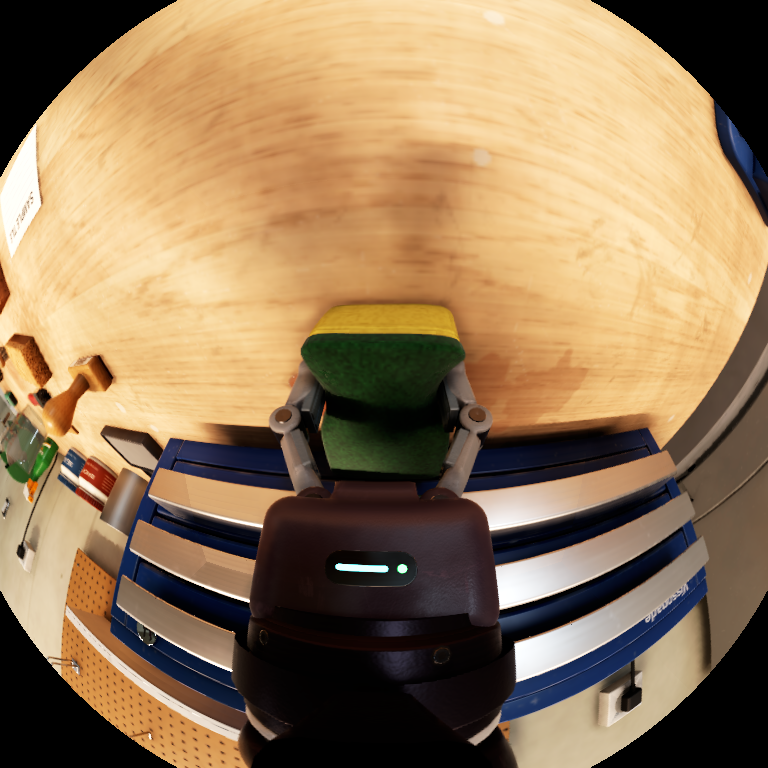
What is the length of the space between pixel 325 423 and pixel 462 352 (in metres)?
0.070

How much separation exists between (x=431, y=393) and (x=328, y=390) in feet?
0.139

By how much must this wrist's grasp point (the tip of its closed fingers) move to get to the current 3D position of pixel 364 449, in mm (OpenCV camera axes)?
(-9, 36, 9)

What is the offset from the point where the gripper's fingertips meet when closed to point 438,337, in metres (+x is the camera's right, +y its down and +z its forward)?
(0.021, -0.014, -0.029)

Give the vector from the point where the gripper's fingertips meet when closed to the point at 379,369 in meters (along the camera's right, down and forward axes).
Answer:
(0.000, -0.002, -0.027)

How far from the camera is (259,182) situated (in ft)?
0.235

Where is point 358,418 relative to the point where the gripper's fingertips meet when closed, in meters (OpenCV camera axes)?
(-0.010, 0.018, -0.007)

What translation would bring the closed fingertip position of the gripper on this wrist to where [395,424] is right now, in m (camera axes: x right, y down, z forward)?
(0.006, 0.021, -0.005)

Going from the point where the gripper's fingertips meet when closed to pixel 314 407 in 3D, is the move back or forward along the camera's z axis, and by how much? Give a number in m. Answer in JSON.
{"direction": "back", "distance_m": 0.020}

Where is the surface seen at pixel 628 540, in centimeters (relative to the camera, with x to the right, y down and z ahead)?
(14.5, 9.3, 8.7)

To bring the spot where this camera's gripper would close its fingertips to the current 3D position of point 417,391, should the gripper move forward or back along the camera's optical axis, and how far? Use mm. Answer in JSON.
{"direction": "back", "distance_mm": 18}

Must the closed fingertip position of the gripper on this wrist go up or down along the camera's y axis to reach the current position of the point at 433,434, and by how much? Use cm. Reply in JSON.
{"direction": "down", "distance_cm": 2.7}

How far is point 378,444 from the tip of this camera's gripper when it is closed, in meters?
0.033

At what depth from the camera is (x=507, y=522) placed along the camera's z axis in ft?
0.369

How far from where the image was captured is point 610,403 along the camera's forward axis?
0.507 feet

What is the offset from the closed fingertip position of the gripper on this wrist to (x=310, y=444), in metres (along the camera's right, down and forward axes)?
(-0.053, 0.047, 0.064)

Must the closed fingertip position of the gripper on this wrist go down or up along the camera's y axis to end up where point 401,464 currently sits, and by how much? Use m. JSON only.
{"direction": "down", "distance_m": 0.046}

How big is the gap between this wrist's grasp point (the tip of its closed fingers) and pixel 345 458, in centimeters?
5.0

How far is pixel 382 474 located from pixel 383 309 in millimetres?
92

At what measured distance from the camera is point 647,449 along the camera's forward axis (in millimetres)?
163
